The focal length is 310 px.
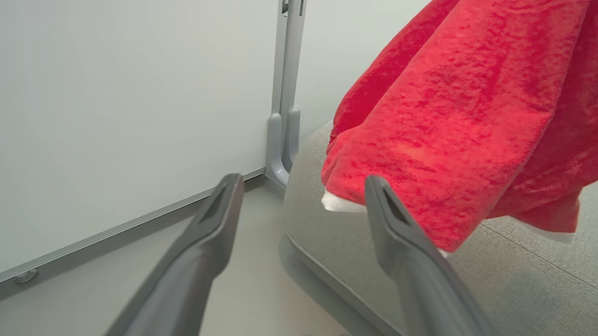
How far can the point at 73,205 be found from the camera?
1.726 ft

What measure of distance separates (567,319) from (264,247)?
1.794ft

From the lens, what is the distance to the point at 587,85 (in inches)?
5.85

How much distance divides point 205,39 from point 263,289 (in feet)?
1.67

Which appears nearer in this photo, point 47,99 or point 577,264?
point 577,264

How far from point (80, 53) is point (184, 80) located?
17.3 cm

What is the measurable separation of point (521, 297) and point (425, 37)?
1.055 ft

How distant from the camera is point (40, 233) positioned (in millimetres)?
508

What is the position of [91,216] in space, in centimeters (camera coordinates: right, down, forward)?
(-39.4, 9.2, 56.2)

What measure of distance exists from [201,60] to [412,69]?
50.4cm

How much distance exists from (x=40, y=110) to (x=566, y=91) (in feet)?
1.94

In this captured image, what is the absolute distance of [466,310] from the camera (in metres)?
0.06

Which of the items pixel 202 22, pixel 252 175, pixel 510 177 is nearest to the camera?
pixel 510 177

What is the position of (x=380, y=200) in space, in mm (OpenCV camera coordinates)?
(25, 10, 93)

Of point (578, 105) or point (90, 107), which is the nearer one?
point (578, 105)

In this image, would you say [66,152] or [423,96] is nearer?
[423,96]

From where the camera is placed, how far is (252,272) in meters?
0.65

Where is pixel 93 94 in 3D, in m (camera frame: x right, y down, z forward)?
(-0.328, -0.118, 0.470)

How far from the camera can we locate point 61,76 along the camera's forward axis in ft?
1.41

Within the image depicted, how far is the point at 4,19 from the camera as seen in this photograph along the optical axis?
1.170ft

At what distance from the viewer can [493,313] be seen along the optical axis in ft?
1.15

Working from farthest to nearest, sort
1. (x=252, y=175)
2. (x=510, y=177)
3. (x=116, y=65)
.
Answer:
1. (x=252, y=175)
2. (x=116, y=65)
3. (x=510, y=177)

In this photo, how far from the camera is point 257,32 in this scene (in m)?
0.64
